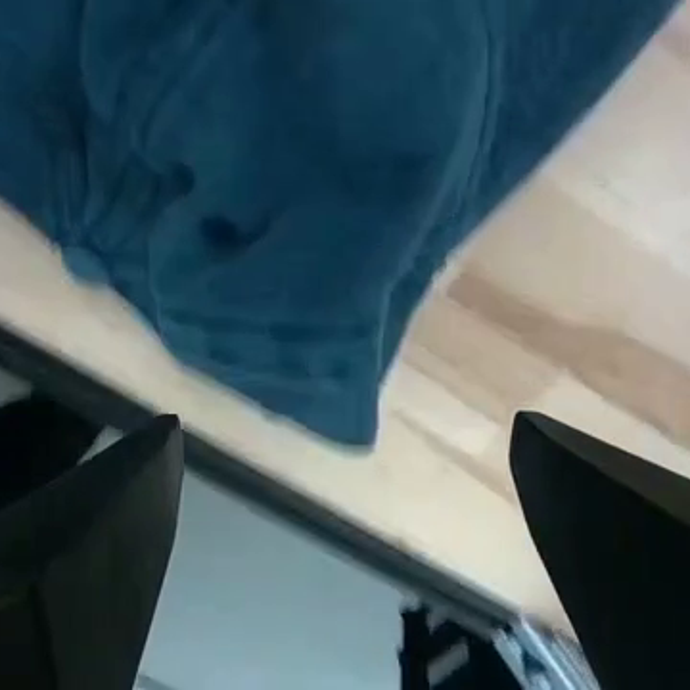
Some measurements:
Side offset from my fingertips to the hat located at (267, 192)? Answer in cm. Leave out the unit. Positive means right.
-1.9
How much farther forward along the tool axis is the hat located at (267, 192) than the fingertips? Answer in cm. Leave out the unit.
5.7
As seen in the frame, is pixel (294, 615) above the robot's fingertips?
no
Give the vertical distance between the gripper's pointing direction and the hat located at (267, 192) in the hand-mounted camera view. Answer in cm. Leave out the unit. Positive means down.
-3.7
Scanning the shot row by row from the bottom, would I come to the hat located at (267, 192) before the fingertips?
no
